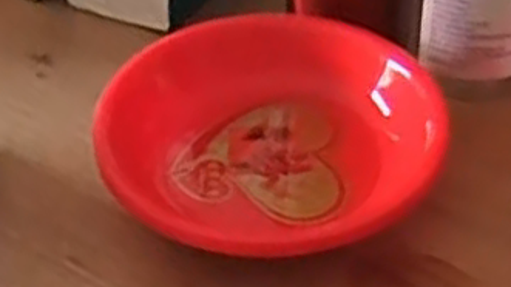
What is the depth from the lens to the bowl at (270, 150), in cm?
54.9
